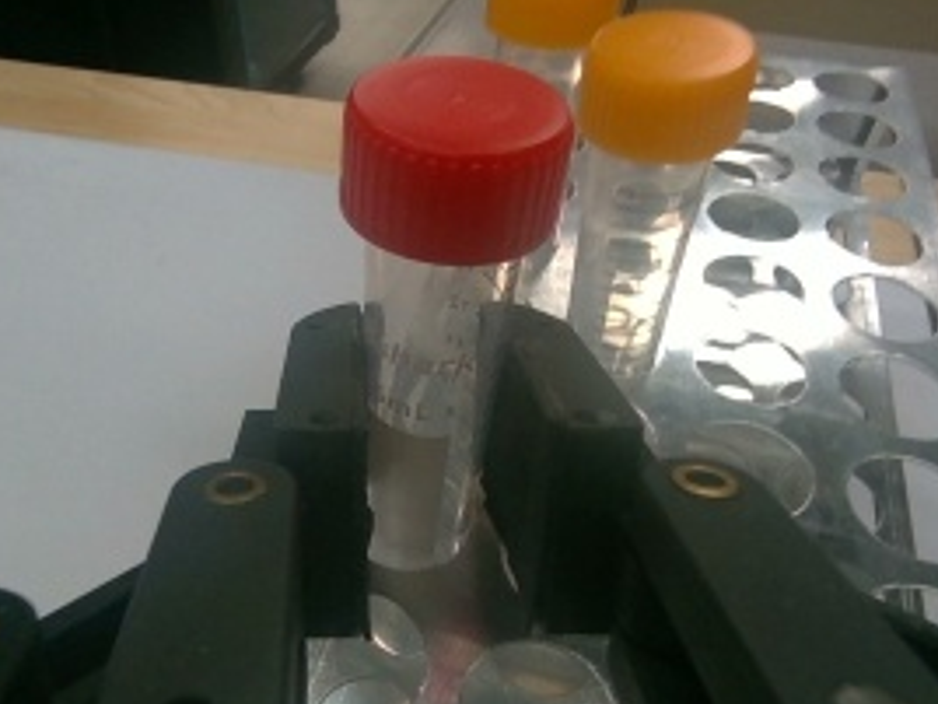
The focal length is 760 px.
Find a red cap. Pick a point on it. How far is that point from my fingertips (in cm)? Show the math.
Where the fingertips would meet: at (430, 422), depth ≈ 11.2 cm
Red cap: at (456, 155), depth ≈ 5.7 cm
Ahead = object depth − fingertip depth = 5.7 − 11.2 = -5.5 cm
Right of the fingertips ≈ -0.2 cm
Down from the fingertips ≈ -2.3 cm
Total distance = √(ahead² + right² + down²) = √((-5.5)² + (-0.2)² + (-2.3)²) = 6.0 cm
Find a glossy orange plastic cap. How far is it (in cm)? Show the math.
Location: (673, 57)
Opposite edges: (586, 73), (748, 100)
Span in pixels = √((748 − 586)² + (100 − 73)²) = 164 px
Physical span ≈ 2.0 cm
Distance from the camera = focal length × physical span ÷ span in pixels = 760 × 2.0 ÷ 164 = 9.3 cm
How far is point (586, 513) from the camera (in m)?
0.077
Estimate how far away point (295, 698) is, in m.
0.052
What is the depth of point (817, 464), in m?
0.120
